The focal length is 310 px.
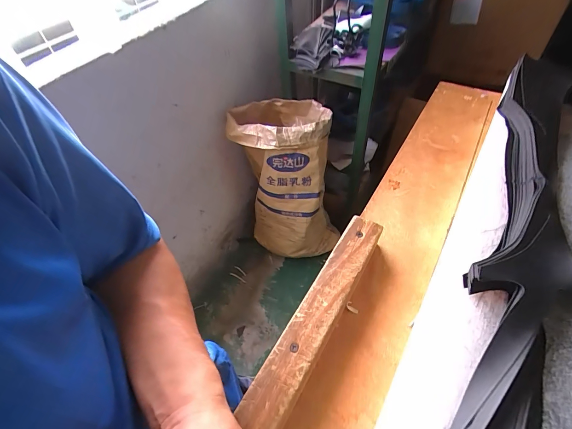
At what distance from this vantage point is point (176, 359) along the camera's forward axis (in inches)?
9.16

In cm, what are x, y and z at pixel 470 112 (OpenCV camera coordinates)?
(34.6, -19.3, 58.4)

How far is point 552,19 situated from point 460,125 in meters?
0.992

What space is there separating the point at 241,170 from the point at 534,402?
1.220 m

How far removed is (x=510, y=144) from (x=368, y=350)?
1.174 feet

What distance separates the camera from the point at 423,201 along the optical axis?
0.442m

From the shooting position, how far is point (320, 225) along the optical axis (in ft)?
4.524

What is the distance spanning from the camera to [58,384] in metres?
0.164

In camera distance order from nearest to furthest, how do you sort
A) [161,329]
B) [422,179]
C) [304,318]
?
[161,329]
[304,318]
[422,179]

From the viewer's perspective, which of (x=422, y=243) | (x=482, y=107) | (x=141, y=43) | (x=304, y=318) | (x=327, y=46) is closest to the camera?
(x=304, y=318)

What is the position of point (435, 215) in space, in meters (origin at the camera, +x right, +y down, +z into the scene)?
(0.207, 0.002, 0.429)

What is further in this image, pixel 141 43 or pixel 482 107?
pixel 141 43

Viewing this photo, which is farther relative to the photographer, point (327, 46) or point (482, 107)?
point (327, 46)

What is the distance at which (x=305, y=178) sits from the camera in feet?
3.735

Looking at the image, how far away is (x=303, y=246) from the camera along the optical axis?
1370 mm

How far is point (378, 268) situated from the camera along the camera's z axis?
38.7 centimetres

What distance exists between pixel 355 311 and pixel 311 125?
2.610 ft

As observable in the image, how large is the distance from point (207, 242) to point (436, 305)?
1205 millimetres

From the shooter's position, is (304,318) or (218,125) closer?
(304,318)

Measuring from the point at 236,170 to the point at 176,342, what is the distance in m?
1.108

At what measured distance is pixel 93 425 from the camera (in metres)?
0.181

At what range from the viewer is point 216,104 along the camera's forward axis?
1.008m

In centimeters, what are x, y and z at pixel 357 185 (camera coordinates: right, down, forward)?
(35.9, -14.4, 155.3)
